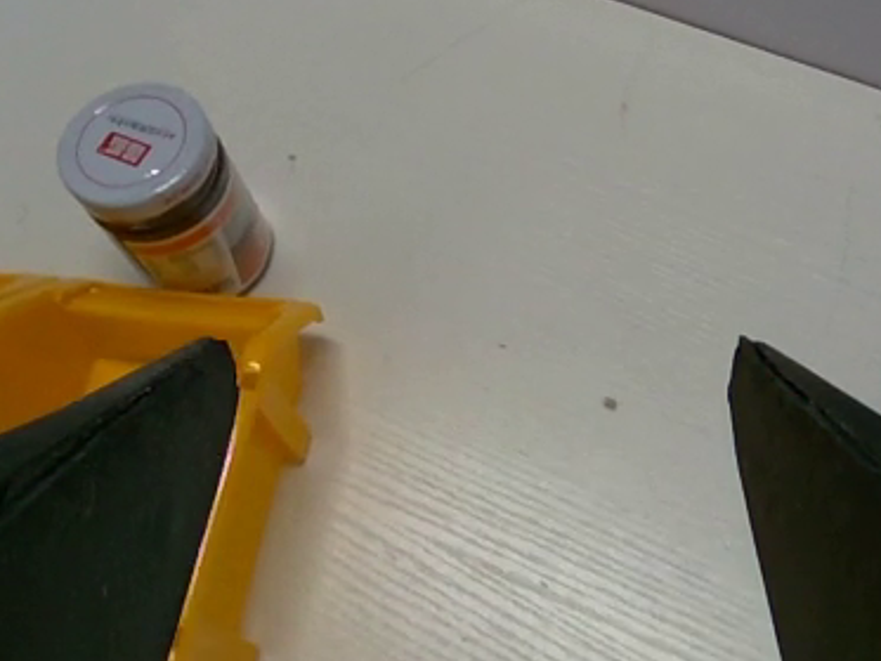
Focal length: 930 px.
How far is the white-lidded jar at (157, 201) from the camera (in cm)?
36.8
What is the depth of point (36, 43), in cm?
52.7
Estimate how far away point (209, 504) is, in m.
0.14
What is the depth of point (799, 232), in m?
0.44
